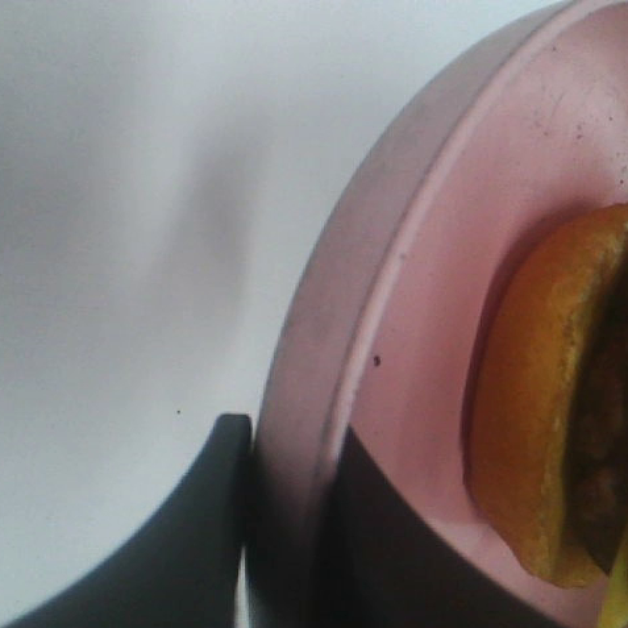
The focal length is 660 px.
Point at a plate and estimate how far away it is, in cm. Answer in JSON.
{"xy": [562, 117], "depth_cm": 15.2}
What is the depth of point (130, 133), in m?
0.222
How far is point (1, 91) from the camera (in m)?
0.196
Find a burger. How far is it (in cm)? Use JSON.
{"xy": [583, 454], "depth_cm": 14.3}
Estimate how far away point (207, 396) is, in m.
0.253
